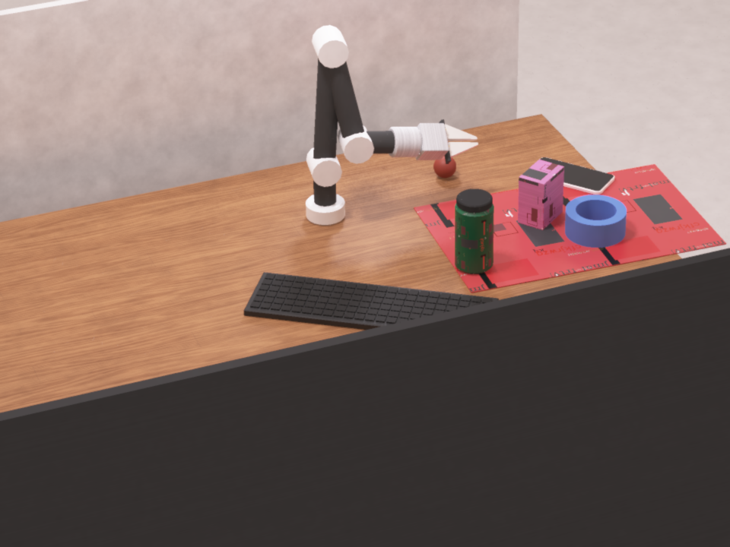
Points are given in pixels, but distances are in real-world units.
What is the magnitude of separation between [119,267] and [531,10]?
3.14 meters

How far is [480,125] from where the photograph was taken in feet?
14.97

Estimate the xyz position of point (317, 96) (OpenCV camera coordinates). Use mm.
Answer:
(-87, -325, 3939)

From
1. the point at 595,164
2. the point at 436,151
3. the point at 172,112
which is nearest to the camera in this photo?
the point at 436,151

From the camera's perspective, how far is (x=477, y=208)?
381.8cm

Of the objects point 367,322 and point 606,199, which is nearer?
point 367,322

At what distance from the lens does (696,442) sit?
11.870 feet

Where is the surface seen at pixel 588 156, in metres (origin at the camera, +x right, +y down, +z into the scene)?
(0.624, -0.329, 5.998)

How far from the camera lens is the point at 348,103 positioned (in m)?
3.93

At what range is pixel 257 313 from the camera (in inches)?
149.07

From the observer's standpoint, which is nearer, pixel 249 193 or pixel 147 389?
pixel 147 389

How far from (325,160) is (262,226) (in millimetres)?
186

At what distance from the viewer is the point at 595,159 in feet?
19.61

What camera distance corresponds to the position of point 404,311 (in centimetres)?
377.0

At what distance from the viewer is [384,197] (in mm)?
4141

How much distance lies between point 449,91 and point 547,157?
12.98 inches

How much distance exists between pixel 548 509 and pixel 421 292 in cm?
48.4
